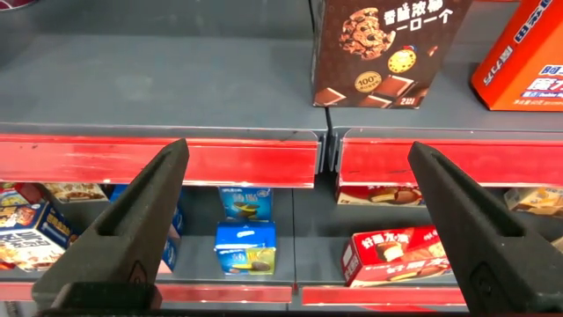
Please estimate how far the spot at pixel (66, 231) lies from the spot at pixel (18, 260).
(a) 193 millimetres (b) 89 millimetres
b
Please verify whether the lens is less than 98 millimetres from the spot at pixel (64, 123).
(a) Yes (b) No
b
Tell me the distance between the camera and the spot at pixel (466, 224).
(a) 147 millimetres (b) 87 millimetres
b
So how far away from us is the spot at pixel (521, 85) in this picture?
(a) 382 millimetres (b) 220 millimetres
b
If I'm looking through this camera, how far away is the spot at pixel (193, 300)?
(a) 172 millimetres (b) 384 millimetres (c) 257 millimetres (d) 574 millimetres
d
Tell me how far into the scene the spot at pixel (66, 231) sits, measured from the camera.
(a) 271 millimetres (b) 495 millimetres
b
